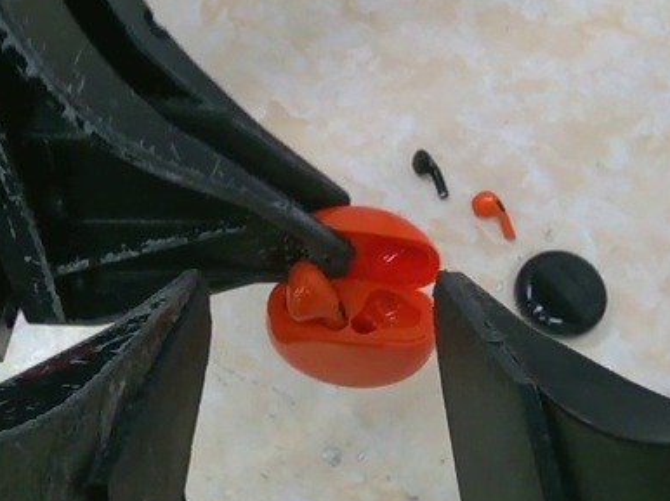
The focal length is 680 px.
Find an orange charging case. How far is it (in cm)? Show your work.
Pixel: (356, 328)
Edges: (345, 385), (360, 207)
Size in the image = sqrt((360 - 345)^2 + (385 - 207)^2) = 179 px
Physical size ≈ 5.2 cm
Depth = focal length * physical size / size in the image = 680 * 5.2 / 179 = 19.8 cm
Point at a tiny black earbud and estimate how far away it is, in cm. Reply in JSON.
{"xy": [422, 162], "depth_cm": 41.1}
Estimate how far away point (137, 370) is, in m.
0.094
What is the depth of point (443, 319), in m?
0.137
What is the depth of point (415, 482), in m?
0.330
